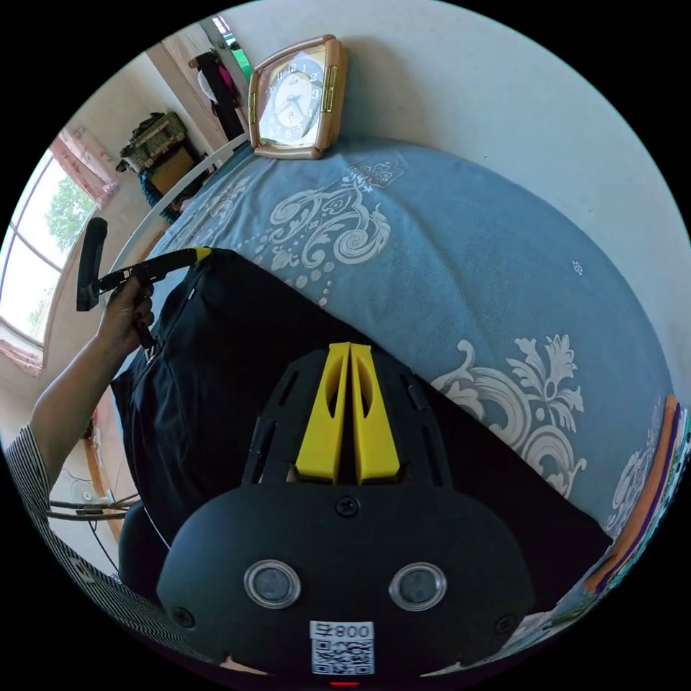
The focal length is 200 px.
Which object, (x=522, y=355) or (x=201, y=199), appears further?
(x=201, y=199)

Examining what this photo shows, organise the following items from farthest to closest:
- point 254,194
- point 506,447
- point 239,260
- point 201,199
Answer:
point 201,199 > point 254,194 > point 239,260 > point 506,447

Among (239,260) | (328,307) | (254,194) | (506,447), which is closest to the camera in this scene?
(506,447)

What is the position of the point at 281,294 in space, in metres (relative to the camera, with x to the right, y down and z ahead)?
(-0.076, -0.066, 0.216)

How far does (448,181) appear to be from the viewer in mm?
228

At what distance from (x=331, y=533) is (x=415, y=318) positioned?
0.172 m

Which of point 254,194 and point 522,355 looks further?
point 254,194

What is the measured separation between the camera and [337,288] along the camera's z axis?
0.671ft

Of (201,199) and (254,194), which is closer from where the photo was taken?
(254,194)

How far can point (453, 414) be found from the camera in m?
0.150

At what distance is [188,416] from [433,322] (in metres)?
0.292

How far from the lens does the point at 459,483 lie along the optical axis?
0.136m

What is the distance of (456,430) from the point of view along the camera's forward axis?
0.480ft

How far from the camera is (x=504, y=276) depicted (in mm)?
170

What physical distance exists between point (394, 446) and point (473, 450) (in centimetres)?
12.5

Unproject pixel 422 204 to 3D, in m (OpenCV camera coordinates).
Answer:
(0.101, -0.202, 0.222)

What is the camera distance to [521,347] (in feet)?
0.484

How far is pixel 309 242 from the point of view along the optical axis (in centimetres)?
23.2

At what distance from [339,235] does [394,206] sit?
0.286 feet

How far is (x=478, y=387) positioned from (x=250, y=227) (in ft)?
1.253

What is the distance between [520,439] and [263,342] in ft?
0.873

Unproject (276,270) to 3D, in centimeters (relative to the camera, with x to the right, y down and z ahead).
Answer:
(-9.0, -10.3, 23.3)

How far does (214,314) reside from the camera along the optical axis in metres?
0.222
